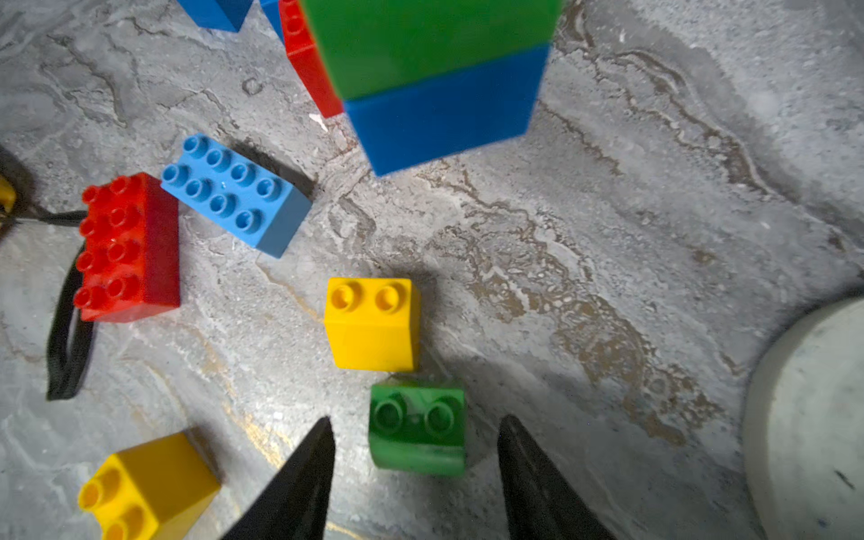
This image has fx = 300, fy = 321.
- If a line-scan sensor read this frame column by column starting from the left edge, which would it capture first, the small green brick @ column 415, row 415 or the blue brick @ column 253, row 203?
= the blue brick
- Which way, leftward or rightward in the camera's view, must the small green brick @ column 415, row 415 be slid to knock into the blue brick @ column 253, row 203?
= leftward
